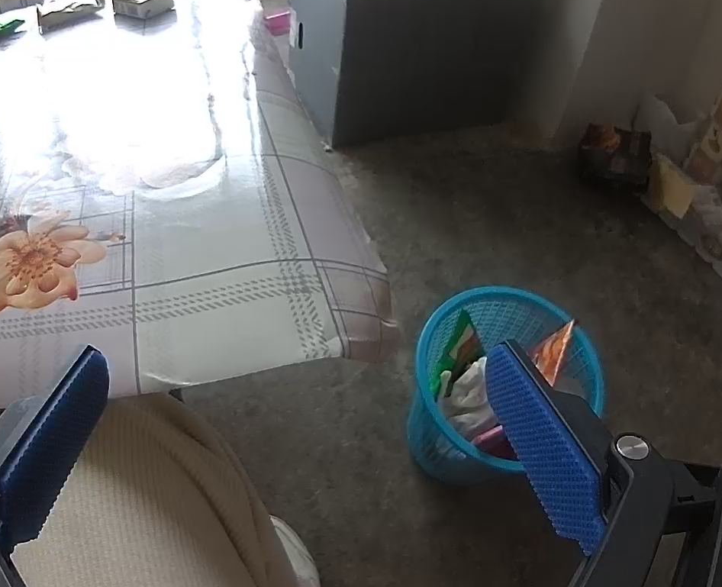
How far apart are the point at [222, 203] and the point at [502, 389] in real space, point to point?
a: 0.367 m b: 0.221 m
b

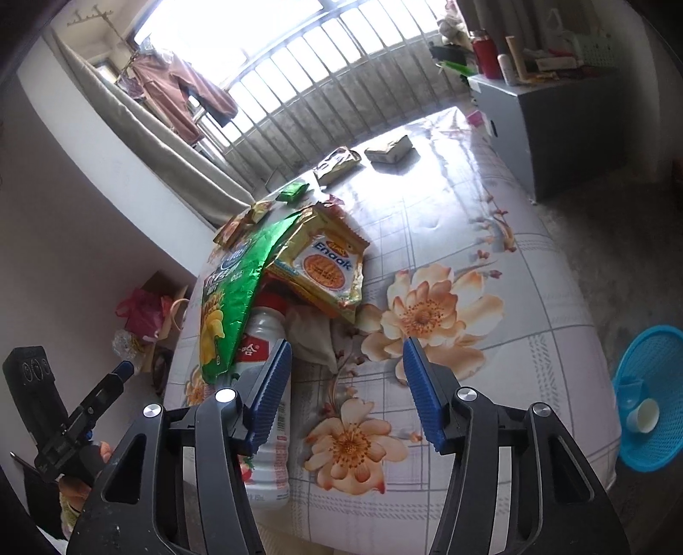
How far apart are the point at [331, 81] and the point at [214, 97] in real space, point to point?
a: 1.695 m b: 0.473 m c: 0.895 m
c

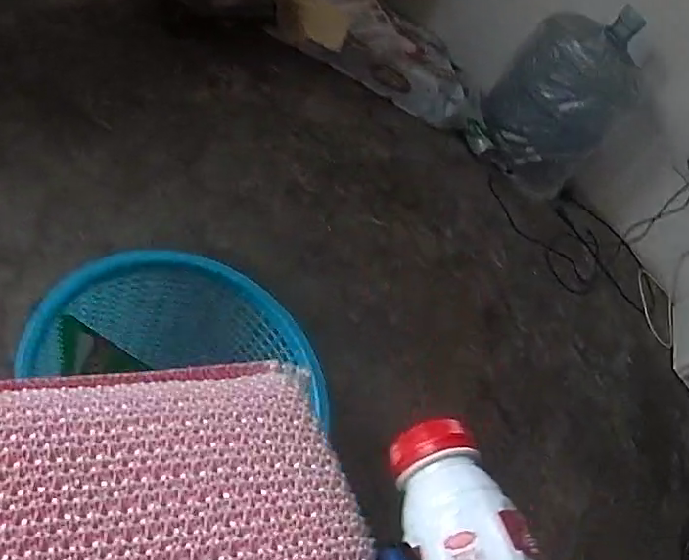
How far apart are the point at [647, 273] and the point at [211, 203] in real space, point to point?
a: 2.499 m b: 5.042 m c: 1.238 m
c

